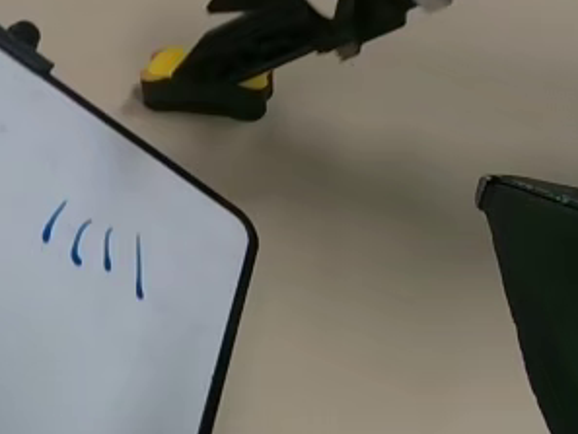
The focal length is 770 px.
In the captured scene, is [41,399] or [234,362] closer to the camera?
[41,399]

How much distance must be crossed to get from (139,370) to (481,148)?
0.20 meters

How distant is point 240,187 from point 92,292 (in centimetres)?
11.4

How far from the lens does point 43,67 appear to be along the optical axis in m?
0.29

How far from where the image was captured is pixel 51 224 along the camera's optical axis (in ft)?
0.83

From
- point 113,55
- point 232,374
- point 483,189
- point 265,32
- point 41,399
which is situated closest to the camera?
point 483,189

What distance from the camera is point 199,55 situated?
0.37 meters

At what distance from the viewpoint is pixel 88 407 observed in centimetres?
22.7

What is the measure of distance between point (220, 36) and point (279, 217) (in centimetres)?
9.3

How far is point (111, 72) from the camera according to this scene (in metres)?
0.43

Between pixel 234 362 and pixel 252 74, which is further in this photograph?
pixel 252 74

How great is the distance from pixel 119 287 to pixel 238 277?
0.06m

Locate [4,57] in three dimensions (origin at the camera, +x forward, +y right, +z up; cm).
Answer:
(28.1, -10.9, 6.1)

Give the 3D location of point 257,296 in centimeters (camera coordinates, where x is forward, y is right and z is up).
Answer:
(30.2, -1.3, -3.0)

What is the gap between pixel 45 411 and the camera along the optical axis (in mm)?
217

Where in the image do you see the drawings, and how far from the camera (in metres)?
(96,246), 0.261 metres

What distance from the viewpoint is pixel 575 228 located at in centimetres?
8.7

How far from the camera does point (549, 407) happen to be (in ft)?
0.30
